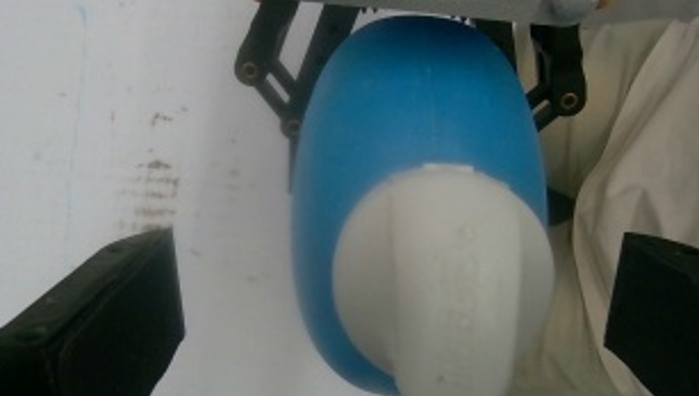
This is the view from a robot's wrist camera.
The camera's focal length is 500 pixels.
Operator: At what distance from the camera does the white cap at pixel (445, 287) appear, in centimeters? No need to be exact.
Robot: Around 7 cm
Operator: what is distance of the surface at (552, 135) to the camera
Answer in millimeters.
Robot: Around 496 mm
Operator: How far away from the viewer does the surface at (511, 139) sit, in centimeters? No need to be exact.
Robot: Around 10 cm
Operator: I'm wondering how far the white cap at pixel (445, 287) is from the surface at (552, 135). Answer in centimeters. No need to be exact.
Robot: Around 47 cm
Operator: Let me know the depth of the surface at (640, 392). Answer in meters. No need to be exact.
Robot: Around 0.48 m
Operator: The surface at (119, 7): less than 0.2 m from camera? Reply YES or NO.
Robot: NO
